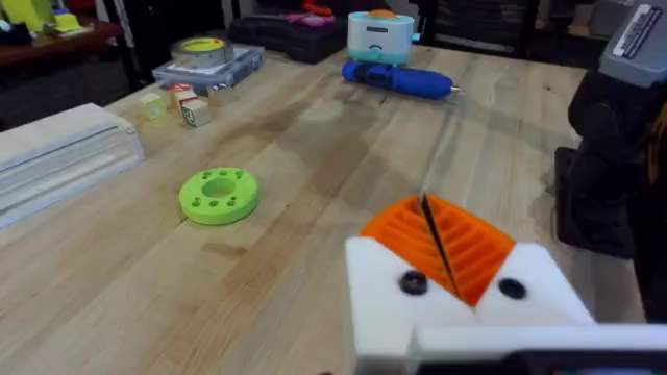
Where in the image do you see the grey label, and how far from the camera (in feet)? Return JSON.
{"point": [637, 33], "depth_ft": 1.1}
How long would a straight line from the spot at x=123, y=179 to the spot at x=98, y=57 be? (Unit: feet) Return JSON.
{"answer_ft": 11.8}
